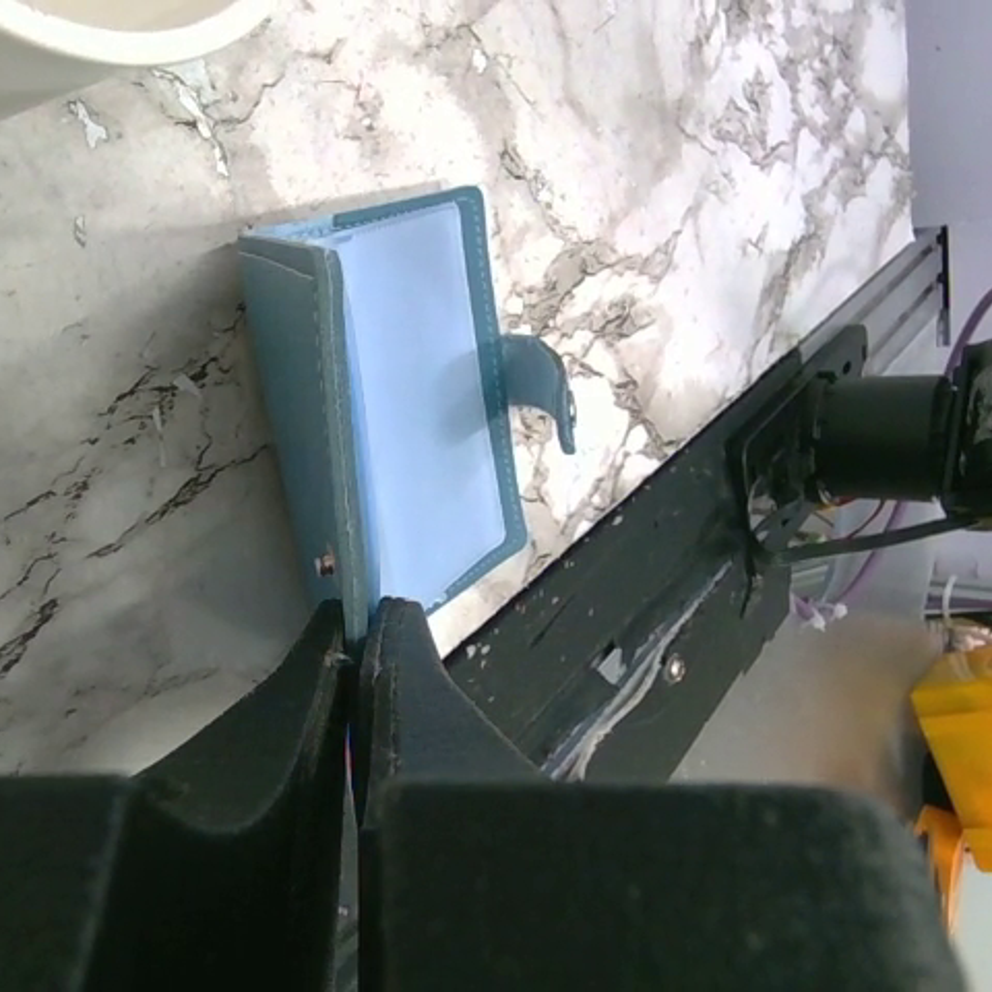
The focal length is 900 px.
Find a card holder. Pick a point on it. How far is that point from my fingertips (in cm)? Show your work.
Where the fingertips would meet: at (365, 619), depth ≈ 14.9 cm
Card holder: at (397, 377), depth ≈ 20.9 cm
Ahead = object depth − fingertip depth = 20.9 − 14.9 = 6.0 cm
Right of the fingertips ≈ 0.5 cm
Down from the fingertips ≈ -4.9 cm
Distance = √(ahead² + right² + down²) = √(6.0² + 0.5² + (-4.9)²) = 7.8 cm
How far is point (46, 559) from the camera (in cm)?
16.2
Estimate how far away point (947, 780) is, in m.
0.693
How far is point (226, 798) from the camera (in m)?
0.071
